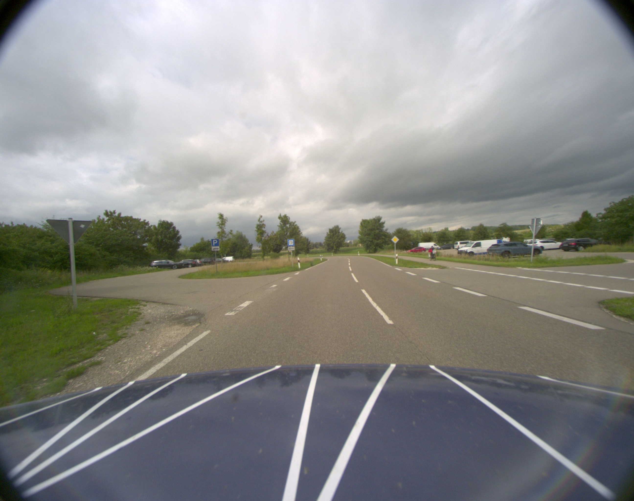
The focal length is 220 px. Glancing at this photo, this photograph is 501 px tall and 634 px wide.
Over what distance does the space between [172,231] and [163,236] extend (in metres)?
2.35

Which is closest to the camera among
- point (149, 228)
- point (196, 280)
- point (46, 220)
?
point (196, 280)

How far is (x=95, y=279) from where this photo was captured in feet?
64.3

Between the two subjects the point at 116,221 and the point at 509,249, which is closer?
the point at 509,249

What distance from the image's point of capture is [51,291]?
13.7 meters

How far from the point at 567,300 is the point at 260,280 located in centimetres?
1295

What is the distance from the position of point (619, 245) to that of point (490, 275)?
26310 mm

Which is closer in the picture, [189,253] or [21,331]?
[21,331]

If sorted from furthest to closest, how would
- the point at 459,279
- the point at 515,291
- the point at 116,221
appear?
the point at 116,221 > the point at 459,279 > the point at 515,291

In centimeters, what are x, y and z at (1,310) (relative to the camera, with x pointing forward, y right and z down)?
(848, -1205, 219)

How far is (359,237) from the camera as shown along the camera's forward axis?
6825 cm

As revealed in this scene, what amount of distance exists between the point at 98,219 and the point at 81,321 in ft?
139

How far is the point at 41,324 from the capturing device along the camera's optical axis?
605cm

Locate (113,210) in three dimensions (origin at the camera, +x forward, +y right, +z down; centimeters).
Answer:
(3614, -3320, -692)

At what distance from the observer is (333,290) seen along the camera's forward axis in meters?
9.37

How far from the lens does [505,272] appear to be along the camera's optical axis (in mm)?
13377

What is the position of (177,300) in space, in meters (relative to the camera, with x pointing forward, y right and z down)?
(8.27, -5.22, 1.76)

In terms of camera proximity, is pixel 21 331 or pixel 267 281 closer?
pixel 21 331

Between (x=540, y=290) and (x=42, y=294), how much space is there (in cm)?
2346

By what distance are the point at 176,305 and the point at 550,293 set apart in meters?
12.7

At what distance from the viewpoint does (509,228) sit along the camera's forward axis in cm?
4202

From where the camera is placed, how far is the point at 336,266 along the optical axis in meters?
22.0

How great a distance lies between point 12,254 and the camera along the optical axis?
44.5ft
